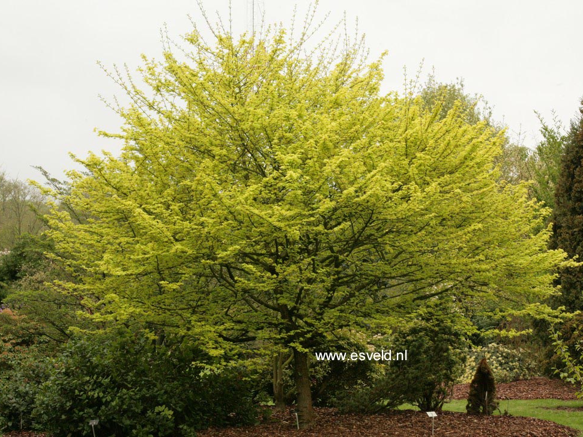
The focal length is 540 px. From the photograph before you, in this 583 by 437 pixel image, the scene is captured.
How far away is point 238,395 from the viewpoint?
874 cm

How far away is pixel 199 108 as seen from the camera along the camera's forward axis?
24.6ft

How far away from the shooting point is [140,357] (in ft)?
25.4

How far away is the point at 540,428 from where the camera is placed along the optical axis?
8.01m

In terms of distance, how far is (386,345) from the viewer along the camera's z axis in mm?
8778

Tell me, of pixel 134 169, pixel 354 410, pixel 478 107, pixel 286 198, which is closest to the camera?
pixel 286 198

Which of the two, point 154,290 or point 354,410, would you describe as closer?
point 154,290

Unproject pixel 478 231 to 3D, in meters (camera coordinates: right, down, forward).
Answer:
(2.52, 0.17, 7.31)

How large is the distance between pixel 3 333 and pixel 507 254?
10.9 metres

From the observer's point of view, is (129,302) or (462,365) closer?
(129,302)

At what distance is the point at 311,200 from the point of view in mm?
6466

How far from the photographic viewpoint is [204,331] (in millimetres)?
6748

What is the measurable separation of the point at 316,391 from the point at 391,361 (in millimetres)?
1830

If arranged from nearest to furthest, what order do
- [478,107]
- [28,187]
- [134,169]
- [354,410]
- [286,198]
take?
[286,198] → [134,169] → [354,410] → [478,107] → [28,187]

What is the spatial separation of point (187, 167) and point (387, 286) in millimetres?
3421

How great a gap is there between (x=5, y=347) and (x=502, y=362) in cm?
1290

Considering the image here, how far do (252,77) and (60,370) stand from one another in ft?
16.4

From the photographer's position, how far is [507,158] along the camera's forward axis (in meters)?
22.5

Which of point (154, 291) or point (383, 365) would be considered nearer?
point (154, 291)

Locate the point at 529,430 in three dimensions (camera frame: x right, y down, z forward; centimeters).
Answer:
(342, 304, 781)

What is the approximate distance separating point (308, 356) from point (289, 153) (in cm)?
410

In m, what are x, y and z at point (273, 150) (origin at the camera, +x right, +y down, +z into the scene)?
(-0.24, -0.89, 7.06)

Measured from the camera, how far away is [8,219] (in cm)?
3012
